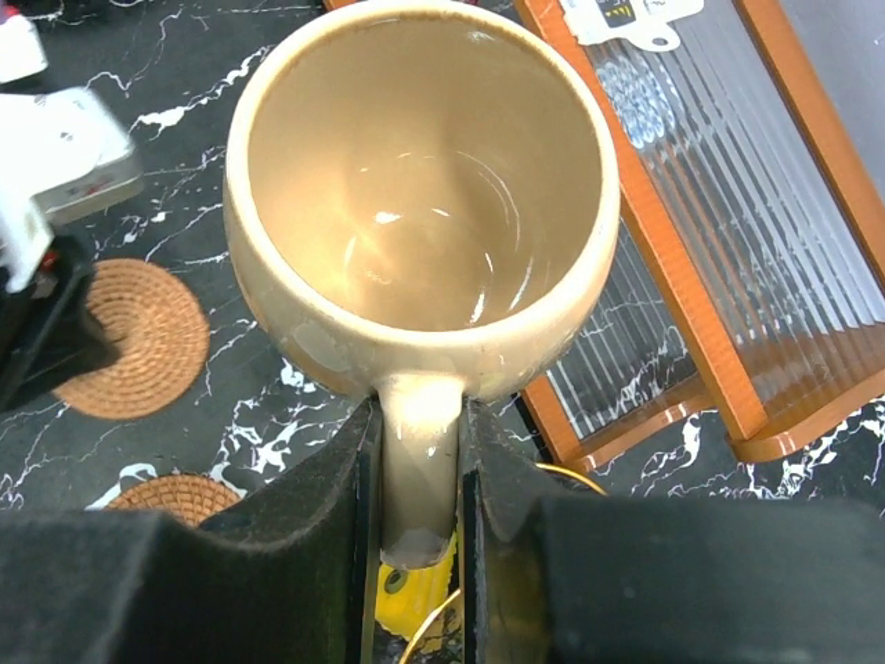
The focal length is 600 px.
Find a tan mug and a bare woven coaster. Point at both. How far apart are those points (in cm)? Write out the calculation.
Tan mug: at (422, 187), depth ≈ 17.8 cm
Bare woven coaster: at (141, 303), depth ≈ 37.5 cm
Offset in the image plane ≈ 18.9 cm
Depth offset = 37.5 - 17.8 = 19.7 cm
Distance = sqrt(offset in the image plane^2 + depth offset^2) = sqrt(18.9^2 + 19.7^2) = 27.3 cm
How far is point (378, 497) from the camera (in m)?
0.109
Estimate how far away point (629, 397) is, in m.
0.445
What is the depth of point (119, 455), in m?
0.361
